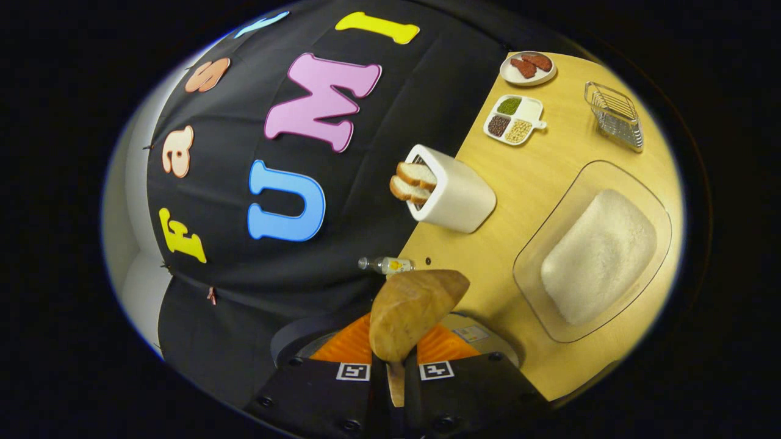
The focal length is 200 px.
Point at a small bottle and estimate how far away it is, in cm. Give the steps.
Location: (387, 264)
Edges: (358, 266), (414, 266)
Apparent span = 414 - 358 = 56 px
Physical span: about 18.7 cm
Distance from the camera = focal length * physical span / apparent span = 200 * 18.7 / 56 = 66.8 cm
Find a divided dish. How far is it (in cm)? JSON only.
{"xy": [512, 119], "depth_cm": 35.5}
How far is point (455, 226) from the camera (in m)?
0.416
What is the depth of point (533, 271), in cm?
28.5
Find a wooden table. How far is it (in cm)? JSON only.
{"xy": [537, 189], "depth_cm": 31.0}
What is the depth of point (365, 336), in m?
0.093
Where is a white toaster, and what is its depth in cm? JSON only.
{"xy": [454, 195], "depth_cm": 35.6}
